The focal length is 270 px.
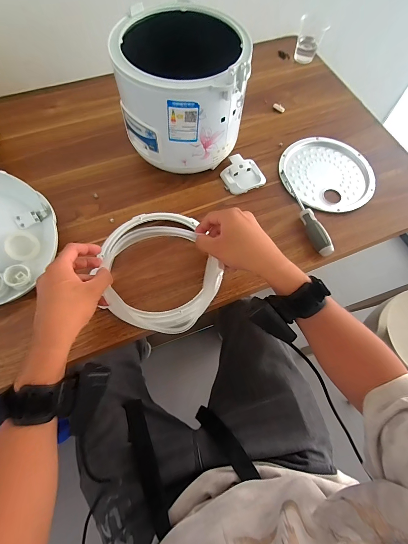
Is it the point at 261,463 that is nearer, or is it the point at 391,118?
the point at 261,463

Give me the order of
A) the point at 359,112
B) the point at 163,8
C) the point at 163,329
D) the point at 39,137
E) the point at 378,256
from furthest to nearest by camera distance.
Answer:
the point at 378,256
the point at 359,112
the point at 39,137
the point at 163,8
the point at 163,329

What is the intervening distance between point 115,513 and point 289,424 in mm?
321

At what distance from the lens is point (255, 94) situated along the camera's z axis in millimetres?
628

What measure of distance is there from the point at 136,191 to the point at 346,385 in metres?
0.453

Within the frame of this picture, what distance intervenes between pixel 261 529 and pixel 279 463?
169mm

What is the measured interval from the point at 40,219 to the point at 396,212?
2.051 feet

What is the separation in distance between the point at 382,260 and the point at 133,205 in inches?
49.89

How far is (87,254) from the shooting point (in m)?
0.360

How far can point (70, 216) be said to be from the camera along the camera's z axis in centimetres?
47.1

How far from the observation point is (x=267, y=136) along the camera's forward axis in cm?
57.1

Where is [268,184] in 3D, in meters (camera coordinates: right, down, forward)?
(0.122, -0.167, 0.515)

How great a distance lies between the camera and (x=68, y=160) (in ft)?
1.793

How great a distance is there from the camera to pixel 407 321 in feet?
2.330

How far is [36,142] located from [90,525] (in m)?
0.728

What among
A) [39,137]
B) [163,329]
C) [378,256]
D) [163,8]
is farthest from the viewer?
[378,256]

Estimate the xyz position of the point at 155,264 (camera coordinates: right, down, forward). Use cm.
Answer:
(-7.9, -1.2, 43.9)

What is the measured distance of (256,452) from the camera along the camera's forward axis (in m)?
0.460

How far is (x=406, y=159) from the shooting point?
22.19 inches

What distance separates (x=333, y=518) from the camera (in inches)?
11.17

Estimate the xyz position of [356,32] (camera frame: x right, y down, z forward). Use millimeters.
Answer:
(512, -803, 903)

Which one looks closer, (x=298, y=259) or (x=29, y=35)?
(x=298, y=259)

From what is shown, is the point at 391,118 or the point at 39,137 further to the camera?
the point at 391,118
